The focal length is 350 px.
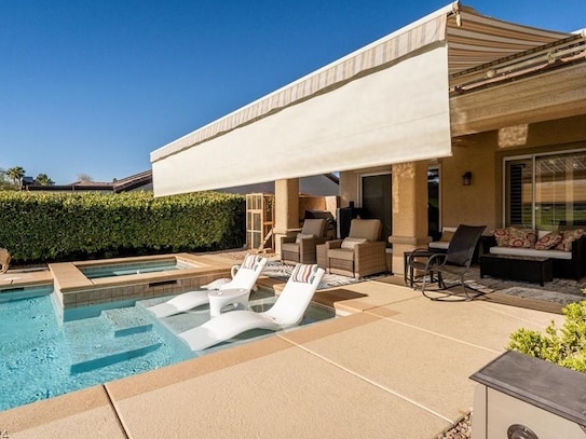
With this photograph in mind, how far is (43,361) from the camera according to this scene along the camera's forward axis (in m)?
5.51

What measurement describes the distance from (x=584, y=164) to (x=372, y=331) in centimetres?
879

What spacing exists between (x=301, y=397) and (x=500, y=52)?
535 centimetres

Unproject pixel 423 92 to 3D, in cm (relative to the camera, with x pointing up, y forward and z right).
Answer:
(113, 312, 116)

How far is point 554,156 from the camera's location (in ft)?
33.2

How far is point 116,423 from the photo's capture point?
9.50 ft

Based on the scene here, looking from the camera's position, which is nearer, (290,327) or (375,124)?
(375,124)

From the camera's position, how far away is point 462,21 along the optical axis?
3334mm

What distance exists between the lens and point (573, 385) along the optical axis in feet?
6.91

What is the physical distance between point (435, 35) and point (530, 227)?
9682 millimetres

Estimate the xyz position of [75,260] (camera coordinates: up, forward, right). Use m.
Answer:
(-1.59, 13.61, -8.45)

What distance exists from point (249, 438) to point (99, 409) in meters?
1.41

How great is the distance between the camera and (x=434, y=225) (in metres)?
12.8

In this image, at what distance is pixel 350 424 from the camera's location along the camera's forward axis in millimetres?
2902

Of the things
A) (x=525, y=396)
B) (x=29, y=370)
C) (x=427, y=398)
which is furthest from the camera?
(x=29, y=370)

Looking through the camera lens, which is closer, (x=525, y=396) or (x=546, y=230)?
(x=525, y=396)

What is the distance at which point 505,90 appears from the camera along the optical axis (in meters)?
6.95

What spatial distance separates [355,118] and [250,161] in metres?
2.06

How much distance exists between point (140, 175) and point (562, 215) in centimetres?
2492

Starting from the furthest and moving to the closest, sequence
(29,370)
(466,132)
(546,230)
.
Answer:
(546,230)
(466,132)
(29,370)

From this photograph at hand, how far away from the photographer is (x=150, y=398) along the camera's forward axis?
3.28 meters

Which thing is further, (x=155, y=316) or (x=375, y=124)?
(x=155, y=316)

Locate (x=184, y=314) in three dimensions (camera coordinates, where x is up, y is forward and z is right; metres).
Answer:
(-1.96, 7.25, -2.25)
